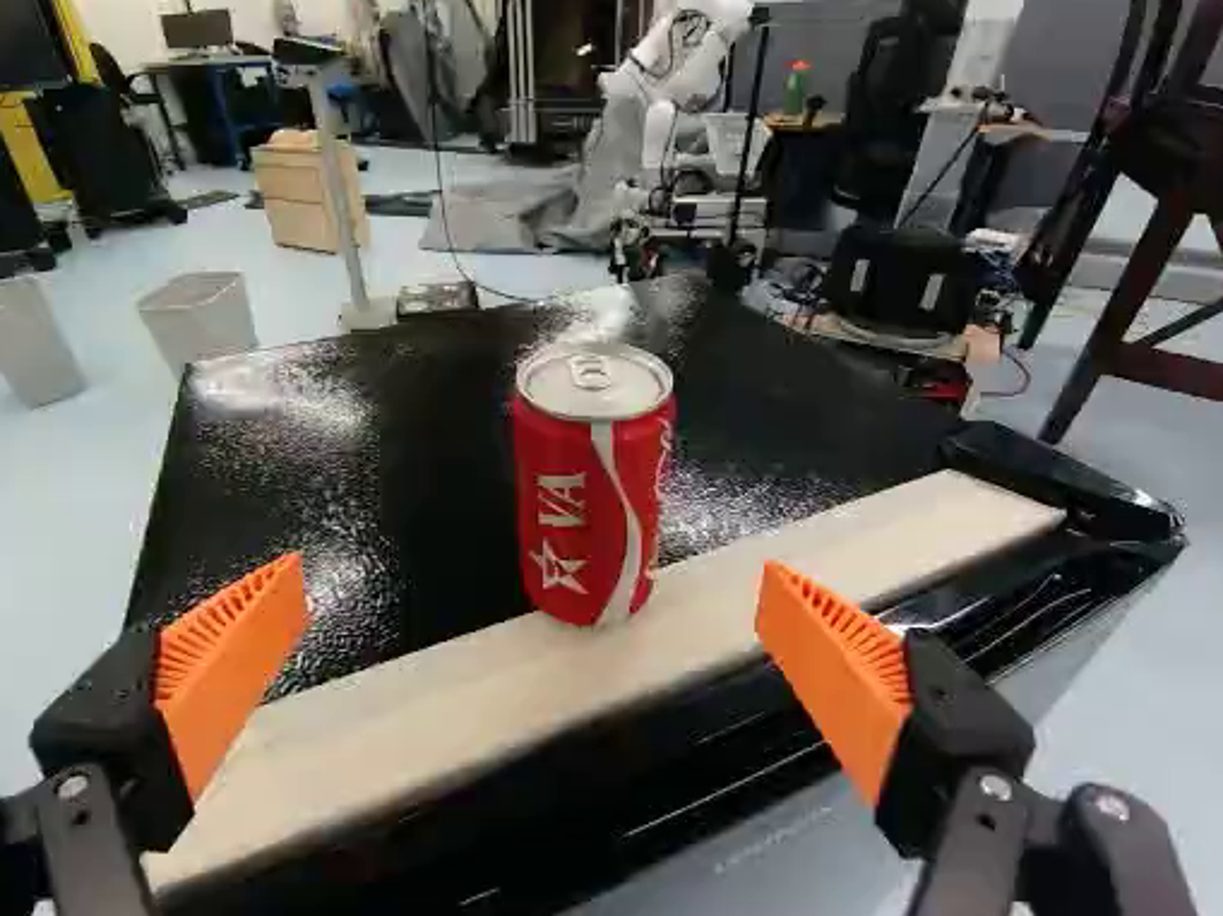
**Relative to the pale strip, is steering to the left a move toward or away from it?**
toward

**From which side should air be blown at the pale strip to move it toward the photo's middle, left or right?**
left

